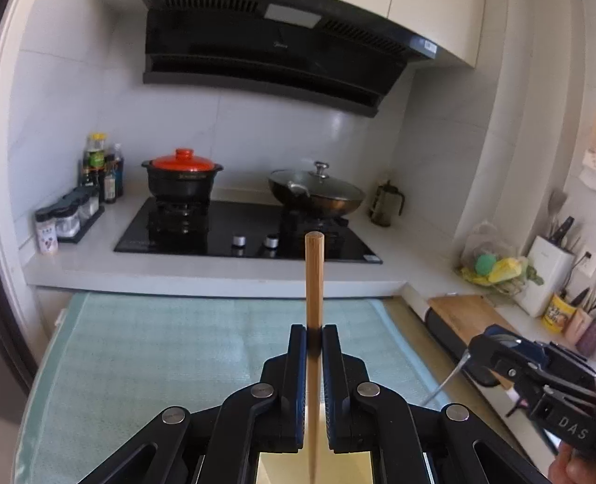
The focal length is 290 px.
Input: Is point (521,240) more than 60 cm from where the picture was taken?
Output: Yep
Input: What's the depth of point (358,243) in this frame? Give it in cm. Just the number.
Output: 93.2
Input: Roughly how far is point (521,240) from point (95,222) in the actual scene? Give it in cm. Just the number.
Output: 136.2
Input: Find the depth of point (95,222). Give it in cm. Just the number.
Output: 71.6
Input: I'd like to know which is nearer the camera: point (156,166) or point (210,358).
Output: point (210,358)
